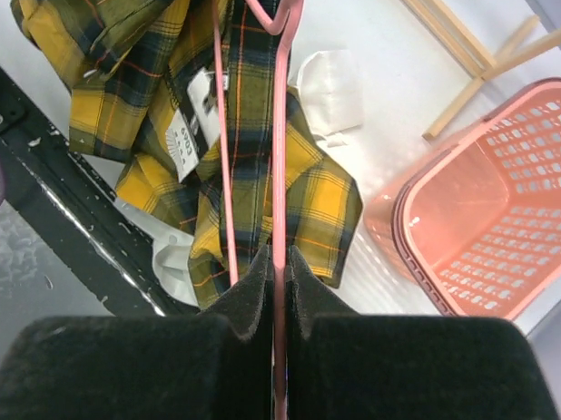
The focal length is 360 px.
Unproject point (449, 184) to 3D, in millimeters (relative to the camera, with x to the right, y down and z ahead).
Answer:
(270, -41, 564)

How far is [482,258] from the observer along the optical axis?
1.695 ft

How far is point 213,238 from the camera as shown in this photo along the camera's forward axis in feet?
1.062

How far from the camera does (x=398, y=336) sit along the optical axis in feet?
0.108

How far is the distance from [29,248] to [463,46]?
696 millimetres

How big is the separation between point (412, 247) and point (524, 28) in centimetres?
48.3

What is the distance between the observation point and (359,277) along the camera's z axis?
545 millimetres

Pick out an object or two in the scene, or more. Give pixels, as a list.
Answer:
- white tag [201,93]
- plaid shirt [250,128]

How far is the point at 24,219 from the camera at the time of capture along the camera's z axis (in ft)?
1.547

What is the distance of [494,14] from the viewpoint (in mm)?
586

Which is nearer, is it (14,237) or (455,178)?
(14,237)

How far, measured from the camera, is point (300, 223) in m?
0.382

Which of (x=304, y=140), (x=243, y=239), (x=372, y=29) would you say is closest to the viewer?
(x=243, y=239)

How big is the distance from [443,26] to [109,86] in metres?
0.496

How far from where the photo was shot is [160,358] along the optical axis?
0.032m

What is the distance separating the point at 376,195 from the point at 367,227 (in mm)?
54

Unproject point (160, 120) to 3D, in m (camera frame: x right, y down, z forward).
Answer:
(-0.120, -0.090, 0.356)

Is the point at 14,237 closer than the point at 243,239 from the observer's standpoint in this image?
No
